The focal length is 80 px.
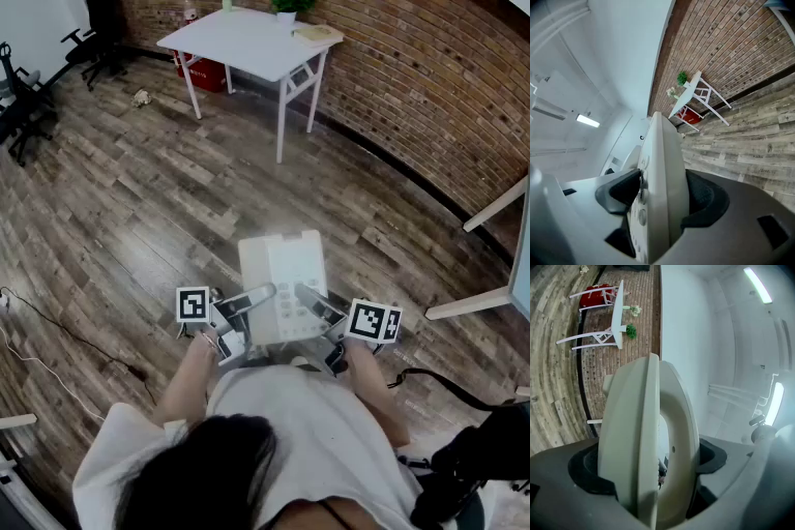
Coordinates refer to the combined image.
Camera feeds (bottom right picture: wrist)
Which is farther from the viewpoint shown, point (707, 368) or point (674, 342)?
point (707, 368)

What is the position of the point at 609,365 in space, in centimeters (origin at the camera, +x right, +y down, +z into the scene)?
(-83.4, -51.1, 101.0)

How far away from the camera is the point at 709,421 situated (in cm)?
224.1

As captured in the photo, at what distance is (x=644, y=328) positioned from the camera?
3.448ft

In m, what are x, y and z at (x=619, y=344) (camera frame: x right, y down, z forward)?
(-0.573, -0.729, 0.848)

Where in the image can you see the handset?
(642, 436)

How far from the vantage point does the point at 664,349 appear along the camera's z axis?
1171mm

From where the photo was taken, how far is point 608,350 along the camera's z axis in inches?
36.71

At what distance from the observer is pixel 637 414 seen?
0.213ft

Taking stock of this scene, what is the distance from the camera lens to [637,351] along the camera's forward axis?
3.727 feet

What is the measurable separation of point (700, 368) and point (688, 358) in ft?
1.276

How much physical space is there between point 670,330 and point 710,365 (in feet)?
4.050

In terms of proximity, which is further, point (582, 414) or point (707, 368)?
point (707, 368)

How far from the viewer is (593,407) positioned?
1.072m

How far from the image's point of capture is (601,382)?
1.031 meters

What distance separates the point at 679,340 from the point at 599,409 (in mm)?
1910

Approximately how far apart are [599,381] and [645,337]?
1.071 metres

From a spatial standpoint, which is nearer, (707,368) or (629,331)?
(629,331)
